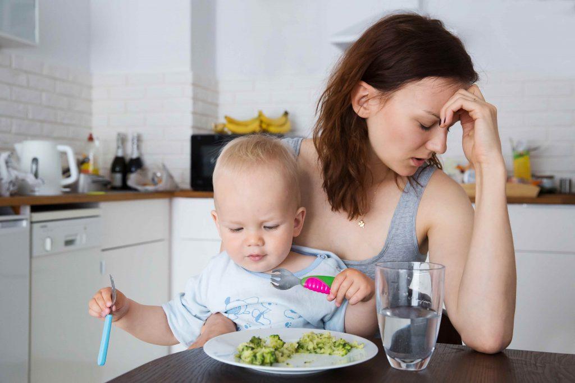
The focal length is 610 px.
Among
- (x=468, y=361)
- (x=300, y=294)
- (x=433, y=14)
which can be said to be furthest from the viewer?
(x=433, y=14)

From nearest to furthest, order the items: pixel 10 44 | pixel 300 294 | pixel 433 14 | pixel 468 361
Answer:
pixel 468 361 → pixel 300 294 → pixel 10 44 → pixel 433 14

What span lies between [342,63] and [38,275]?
1497mm

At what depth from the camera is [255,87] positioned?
3885mm

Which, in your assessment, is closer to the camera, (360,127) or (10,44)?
(360,127)

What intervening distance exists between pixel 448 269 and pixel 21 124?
2560mm

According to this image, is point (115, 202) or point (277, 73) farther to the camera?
point (277, 73)

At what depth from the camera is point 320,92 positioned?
3643 mm

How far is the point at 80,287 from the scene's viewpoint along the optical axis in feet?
8.14

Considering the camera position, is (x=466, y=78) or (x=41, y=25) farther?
(x=41, y=25)

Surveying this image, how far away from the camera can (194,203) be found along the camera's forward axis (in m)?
3.31

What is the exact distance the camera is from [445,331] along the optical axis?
48.3 inches

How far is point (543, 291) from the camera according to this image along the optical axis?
9.52 ft

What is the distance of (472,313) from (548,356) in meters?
0.16

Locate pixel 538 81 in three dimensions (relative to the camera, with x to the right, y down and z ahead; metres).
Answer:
(1.42, -0.63, 3.44)

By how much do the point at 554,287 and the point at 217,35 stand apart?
8.22ft

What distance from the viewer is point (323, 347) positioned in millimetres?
850

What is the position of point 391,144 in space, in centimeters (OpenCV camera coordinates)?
(21, -10, 125)

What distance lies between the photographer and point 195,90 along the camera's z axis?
3.65 meters

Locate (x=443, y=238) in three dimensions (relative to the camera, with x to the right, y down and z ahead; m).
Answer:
(0.32, 0.10, 1.25)

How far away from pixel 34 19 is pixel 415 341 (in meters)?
2.60

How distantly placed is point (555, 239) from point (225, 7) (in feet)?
7.99

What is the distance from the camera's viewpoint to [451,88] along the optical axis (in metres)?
1.19
